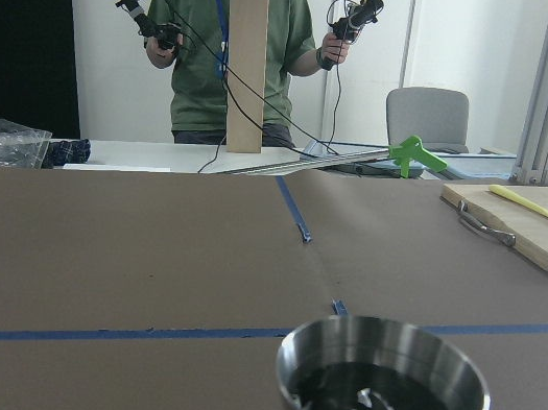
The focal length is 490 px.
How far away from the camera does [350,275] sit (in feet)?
1.37

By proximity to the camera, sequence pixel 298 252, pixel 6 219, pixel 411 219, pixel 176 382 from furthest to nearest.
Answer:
pixel 411 219 → pixel 6 219 → pixel 298 252 → pixel 176 382

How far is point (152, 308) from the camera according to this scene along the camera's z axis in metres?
0.35

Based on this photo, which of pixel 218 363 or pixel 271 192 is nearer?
pixel 218 363

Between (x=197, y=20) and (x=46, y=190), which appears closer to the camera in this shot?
(x=46, y=190)

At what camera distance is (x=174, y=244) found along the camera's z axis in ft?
1.50

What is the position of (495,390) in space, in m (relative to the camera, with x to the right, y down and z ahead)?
(0.131, 0.110, 0.285)

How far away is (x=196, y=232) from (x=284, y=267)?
0.372 ft

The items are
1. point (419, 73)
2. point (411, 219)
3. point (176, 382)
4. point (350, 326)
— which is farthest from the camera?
point (419, 73)

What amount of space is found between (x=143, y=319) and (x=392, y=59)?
8.343 ft

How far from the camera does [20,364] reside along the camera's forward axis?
0.928ft

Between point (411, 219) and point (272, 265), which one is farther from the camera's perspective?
point (411, 219)

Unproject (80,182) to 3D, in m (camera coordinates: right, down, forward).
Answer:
(-0.251, -0.030, 0.631)

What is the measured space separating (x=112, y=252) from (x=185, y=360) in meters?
0.17

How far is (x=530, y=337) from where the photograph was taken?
1.117 feet

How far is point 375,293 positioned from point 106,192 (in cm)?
36.3

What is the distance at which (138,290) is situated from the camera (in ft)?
1.22

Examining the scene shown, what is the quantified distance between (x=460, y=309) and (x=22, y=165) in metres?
0.82

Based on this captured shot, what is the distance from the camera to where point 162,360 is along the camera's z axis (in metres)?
0.29

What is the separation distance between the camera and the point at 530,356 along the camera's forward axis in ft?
1.05

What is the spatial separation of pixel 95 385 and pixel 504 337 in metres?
0.27

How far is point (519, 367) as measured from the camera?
30.7 cm

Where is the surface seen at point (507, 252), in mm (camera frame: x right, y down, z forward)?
(233, 48, 484)
